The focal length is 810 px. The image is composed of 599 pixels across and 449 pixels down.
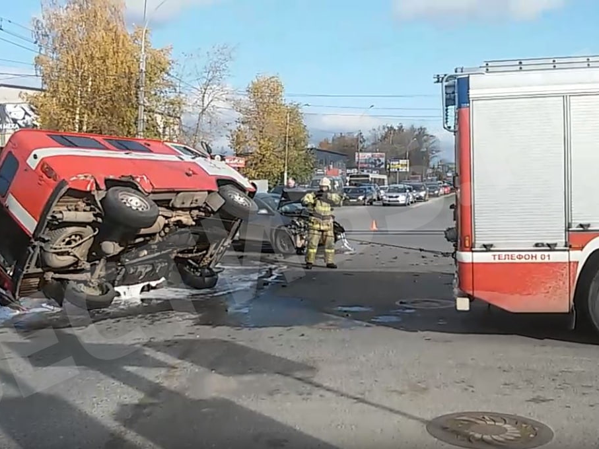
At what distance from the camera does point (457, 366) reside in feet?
23.6

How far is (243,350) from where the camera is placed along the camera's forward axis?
807cm

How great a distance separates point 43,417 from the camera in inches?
232

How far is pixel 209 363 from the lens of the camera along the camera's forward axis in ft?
24.6

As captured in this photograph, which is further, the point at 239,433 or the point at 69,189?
the point at 69,189

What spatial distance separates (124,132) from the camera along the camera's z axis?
121ft

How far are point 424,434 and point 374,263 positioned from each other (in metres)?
10.8

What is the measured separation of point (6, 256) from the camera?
944 centimetres

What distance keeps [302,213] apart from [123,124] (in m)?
21.1

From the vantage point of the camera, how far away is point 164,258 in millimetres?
11054

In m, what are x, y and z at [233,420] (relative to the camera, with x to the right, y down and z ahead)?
(-0.47, 1.38, 5.72)

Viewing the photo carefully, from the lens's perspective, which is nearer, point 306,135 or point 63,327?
point 63,327

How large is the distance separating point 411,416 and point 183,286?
7340mm

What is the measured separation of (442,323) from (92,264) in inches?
170

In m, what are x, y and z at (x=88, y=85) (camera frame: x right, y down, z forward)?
(-9.65, -6.37, 37.17)

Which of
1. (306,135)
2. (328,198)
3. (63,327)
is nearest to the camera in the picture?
(63,327)

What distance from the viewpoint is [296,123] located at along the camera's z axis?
205 ft

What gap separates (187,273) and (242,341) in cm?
381

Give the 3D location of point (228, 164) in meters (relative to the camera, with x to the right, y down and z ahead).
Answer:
(-1.05, -0.89, 11.95)

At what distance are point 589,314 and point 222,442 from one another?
4123 millimetres

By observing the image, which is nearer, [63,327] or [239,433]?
[239,433]

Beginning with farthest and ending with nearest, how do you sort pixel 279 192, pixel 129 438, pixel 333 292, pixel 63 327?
1. pixel 279 192
2. pixel 333 292
3. pixel 63 327
4. pixel 129 438

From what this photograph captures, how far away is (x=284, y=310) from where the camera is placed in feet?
34.7
